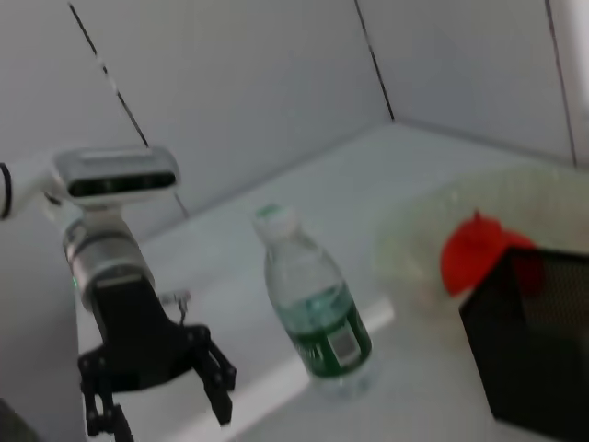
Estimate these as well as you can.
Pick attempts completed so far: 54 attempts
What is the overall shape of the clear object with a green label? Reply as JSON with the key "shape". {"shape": "cylindrical"}
From the camera's point of view, is the surface at [132, 85] or the bottle at [313, 308] farther away? The surface at [132, 85] is further.
I'd like to know the distance between the surface at [45, 267] and the bottle at [313, 308]. Close to 62.1 cm.
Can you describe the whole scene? A robot arm with a black gripper is on the left, over a white surface with pale panels behind it. A clear plastic bottle with a green label is near the middle. On the right are a red object on something pale and round, and a black container with mesh-like sides.
Is the surface at [283, 156] in excess of 220 cm from the lens? no
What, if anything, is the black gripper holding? Nothing
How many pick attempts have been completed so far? 54 attempts
